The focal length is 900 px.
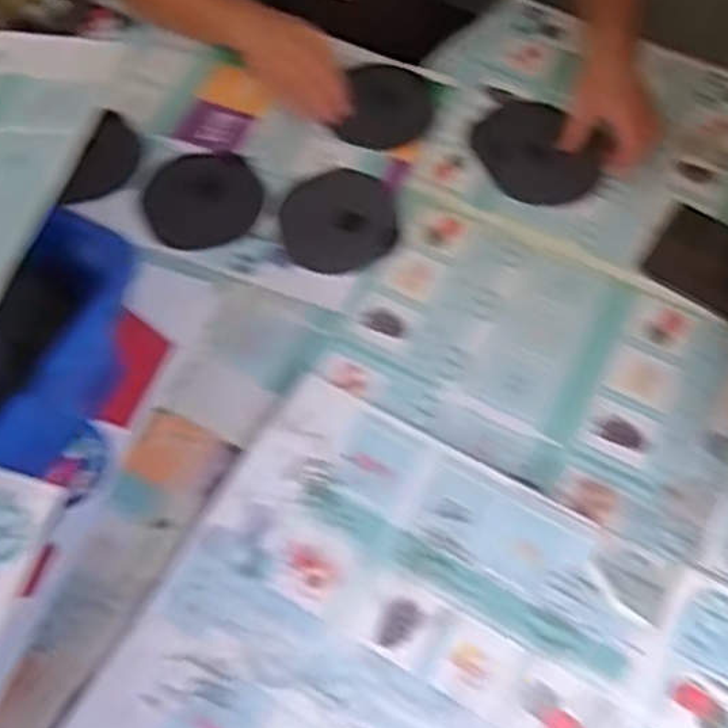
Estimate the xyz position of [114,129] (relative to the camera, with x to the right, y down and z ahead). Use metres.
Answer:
(-0.304, -0.286, 1.077)

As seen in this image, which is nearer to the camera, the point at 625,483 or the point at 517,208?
the point at 625,483

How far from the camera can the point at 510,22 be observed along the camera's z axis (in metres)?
1.212

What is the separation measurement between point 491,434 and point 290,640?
276 mm

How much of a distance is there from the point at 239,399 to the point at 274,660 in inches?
9.60

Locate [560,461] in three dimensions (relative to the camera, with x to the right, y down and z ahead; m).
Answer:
(0.193, 0.094, 0.905)

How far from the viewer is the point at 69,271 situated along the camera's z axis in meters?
0.796

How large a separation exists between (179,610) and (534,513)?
32.7 cm

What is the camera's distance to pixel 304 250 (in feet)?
3.344

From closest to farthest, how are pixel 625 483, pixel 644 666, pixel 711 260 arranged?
pixel 644 666 < pixel 625 483 < pixel 711 260

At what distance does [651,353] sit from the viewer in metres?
0.961

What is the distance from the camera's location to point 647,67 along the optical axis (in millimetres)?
1152

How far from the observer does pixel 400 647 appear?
2.611 feet

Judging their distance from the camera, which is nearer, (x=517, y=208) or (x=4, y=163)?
(x=4, y=163)

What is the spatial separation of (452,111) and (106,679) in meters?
0.749

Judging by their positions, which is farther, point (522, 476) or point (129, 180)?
point (129, 180)

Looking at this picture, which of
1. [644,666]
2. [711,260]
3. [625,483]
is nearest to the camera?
[644,666]

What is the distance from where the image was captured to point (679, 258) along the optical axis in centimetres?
102.6

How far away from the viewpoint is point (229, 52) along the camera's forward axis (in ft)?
3.810

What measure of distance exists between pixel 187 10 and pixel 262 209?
1.402 ft

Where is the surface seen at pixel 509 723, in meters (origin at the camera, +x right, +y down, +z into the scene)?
(0.118, 0.291, 0.773)

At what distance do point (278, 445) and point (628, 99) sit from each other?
1.940 feet

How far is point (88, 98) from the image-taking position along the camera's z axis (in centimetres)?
85.4
